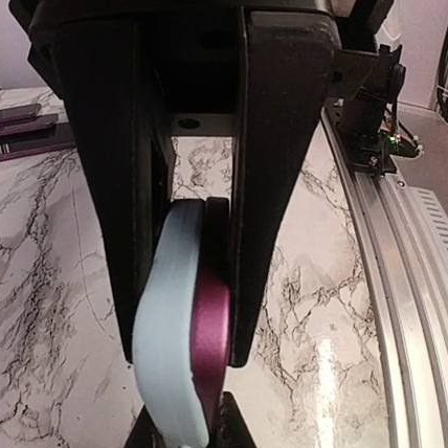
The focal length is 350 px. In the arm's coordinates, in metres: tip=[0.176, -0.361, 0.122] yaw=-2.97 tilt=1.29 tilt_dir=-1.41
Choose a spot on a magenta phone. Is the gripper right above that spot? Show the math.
Magenta phone: at (213, 317)
Spot straight below the gripper: (188, 408)
Offset right in the picture ≈ 0.005 m
Offset up in the picture ≈ 0.003 m
Picture right, in the arm's axes = (cos(yaw), sin(yaw)) = (cos(-2.97), sin(-2.97)) = (-0.985, -0.171)
Picture up, in the arm's axes = (-sin(yaw), cos(yaw)) = (0.171, -0.985)
Move = offset right · picture right + offset up · picture up = 0.005 · (-0.985, -0.171) + 0.003 · (0.171, -0.985) = (-0.004, -0.004) m
Goal = tip + move = (0.176, -0.361) + (-0.004, -0.004) = (0.172, -0.365) m
Distance to move = √((-0.004)² + (-0.004)²) = 0.006 m
Lined up (within 0.02 m)? 0.006 < 0.02, so yes
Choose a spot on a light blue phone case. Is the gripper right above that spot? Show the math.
Light blue phone case: at (163, 322)
Spot straight below the gripper: (188, 408)
Offset right in the picture ≈ -0.004 m
Offset up in the picture ≈ 0.000 m
Picture right, in the arm's axes = (cos(yaw), sin(yaw)) = (cos(-2.97), sin(-2.97)) = (-0.985, -0.171)
Picture up, in the arm's axes = (-sin(yaw), cos(yaw)) = (0.171, -0.985)
Move = offset right · picture right + offset up · picture up = -0.004 · (-0.985, -0.171) + 0.000 · (0.171, -0.985) = (0.004, 0.001) m
Goal = tip + move = (0.176, -0.361) + (0.004, 0.001) = (0.180, -0.360) m
Distance to move = √(0.004² + 0.001²) = 0.004 m
Lined up (within 0.02 m)? 0.004 < 0.02, so yes
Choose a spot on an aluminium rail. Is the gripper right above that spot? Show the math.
Aluminium rail: at (430, 281)
Spot straight below the gripper: (188, 408)
Offset right in the picture ≈ 0.221 m
Offset up in the picture ≈ 0.130 m
Picture right, in the arm's axes = (cos(yaw), sin(yaw)) = (cos(-2.97), sin(-2.97)) = (-0.985, -0.171)
Picture up, in the arm's axes = (-sin(yaw), cos(yaw)) = (0.171, -0.985)
Move = offset right · picture right + offset up · picture up = 0.221 · (-0.985, -0.171) + 0.130 · (0.171, -0.985) = (-0.195, -0.166) m
Goal = tip + move = (0.176, -0.361) + (-0.195, -0.166) = (-0.019, -0.527) m
Distance to move = √((-0.195)² + (-0.166)²) = 0.256 m
Lined up (within 0.02 m)? 0.256 ≥ 0.02, so no
